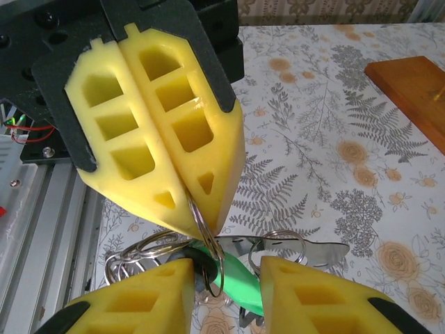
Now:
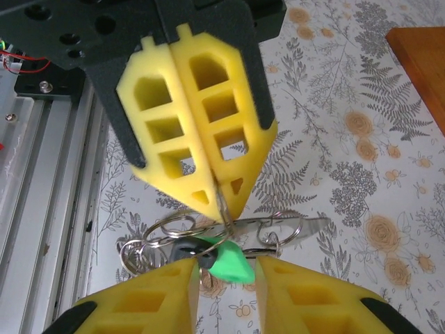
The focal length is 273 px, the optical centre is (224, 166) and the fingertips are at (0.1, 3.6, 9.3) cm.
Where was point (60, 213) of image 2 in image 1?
[58, 271]
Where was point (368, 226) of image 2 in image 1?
[381, 254]
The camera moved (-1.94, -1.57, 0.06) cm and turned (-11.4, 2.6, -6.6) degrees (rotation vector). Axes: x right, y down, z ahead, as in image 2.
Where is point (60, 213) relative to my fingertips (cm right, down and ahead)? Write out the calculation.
Match in image 1: (58, 271)
Lens distortion: small
Corrected for the turn = (58, 271) rotated by (11.4, -2.6, 6.6) degrees = (41, 195)
Shift in x = 41 - 60 = -19 px
Pixels from centre = 41 - 224 = -183 px
Depth = (focal length * move right - pixels from centre * move ahead) / shift = (273 * (-1.94) - (-183) * 0.06) / (-19) = (-529.62 - (-10.98)) / (-19) = -518.64 / (-19) = 27.3 cm
Right of the camera: about -16.6 cm
Down from the camera: about 4.7 cm
From the fingertips = (right, down, depth) - fingertips = (-16.6, 4.7, 27.3) - (0.1, 3.6, 9.3) = (-16.7, 1.1, 18.0) cm
Is that point where the fingertips would close? no
